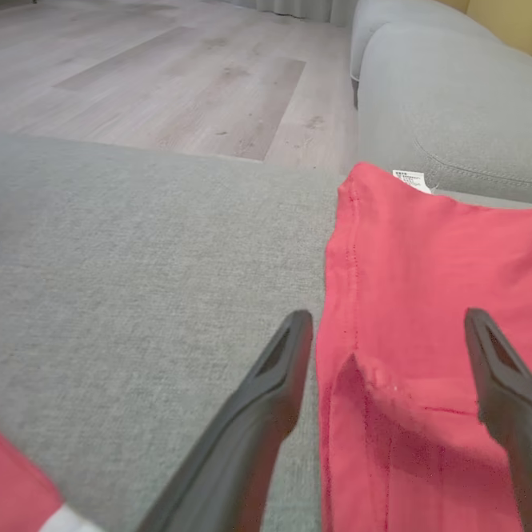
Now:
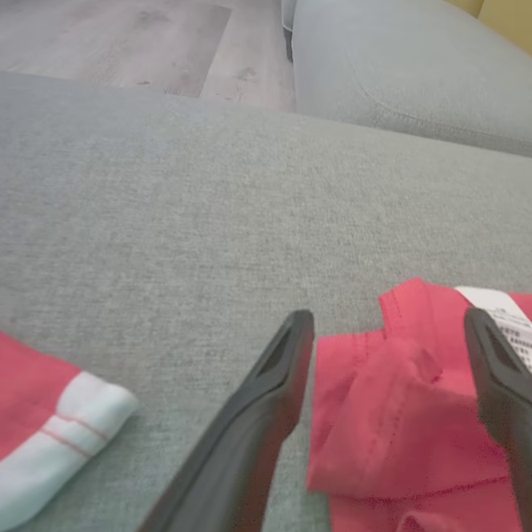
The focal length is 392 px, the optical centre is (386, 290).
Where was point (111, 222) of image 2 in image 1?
[136, 312]
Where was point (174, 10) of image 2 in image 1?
[254, 65]
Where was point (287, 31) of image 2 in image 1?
[354, 81]
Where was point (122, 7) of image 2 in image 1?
[209, 64]
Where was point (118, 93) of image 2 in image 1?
[173, 164]
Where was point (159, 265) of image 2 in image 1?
[173, 363]
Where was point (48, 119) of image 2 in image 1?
[103, 195]
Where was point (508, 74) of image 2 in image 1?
out of view
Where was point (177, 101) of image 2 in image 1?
[228, 170]
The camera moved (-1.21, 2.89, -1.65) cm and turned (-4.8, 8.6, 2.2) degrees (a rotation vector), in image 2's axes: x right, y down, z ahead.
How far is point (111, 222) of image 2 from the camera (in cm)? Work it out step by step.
Same point in image 1: (136, 312)
Lens distortion: small
Without the rotation = (136, 312) rotated by (4.8, -8.6, -2.2) degrees = (45, 292)
Disparity in y = 292 - 222 = 70 px
Pixels from centre = 292 - 290 = 2 px
Depth = (focal length * move down - pixels from centre * move ahead) / disparity = (392 * 2.89 - 2 * (-1.65)) / 70 = (1132.88 - (-3.3)) / 70 = 1136.18 / 70 = 16.2 cm
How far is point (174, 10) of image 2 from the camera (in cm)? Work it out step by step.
Same point in image 1: (254, 65)
Lens distortion: too large to triangulate
Depth by eye ~ 158.1 cm
